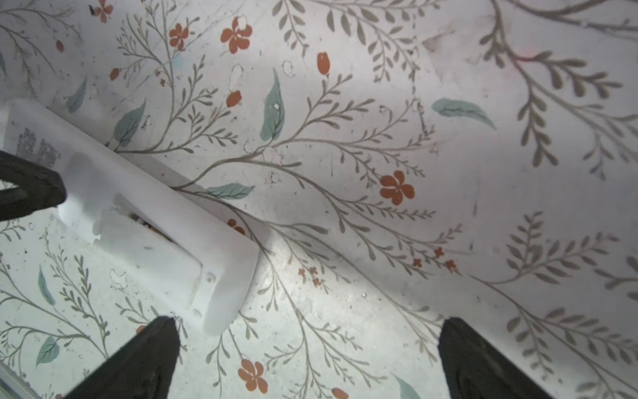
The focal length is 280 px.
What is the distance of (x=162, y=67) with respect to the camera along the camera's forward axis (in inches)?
5.78

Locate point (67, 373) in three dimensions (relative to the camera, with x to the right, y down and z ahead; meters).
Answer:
(-0.182, 0.116, 0.203)

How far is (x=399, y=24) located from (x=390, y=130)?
0.137 ft

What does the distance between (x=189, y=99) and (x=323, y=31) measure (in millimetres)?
80

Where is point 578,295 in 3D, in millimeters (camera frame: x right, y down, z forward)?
(99, 34, 112)

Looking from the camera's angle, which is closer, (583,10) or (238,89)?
(583,10)

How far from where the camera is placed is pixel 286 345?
150mm

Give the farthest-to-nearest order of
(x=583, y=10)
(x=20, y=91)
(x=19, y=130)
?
(x=20, y=91) → (x=19, y=130) → (x=583, y=10)

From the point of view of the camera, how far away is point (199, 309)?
13.3cm

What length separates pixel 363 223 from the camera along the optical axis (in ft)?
0.426

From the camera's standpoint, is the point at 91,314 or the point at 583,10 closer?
the point at 583,10

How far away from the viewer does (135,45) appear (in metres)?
0.149

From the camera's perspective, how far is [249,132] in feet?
0.455

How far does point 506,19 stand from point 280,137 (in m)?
0.103

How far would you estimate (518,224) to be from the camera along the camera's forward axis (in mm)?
113

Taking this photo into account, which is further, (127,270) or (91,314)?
(91,314)

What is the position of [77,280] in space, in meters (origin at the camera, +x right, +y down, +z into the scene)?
(-0.166, 0.051, 0.188)

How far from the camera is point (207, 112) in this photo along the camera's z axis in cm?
14.3

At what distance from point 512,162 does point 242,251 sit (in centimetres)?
12.0

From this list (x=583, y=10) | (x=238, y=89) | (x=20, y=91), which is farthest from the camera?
(x=20, y=91)

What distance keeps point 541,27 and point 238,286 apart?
0.161 m

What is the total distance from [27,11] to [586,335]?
0.344m

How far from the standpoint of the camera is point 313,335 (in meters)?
0.145
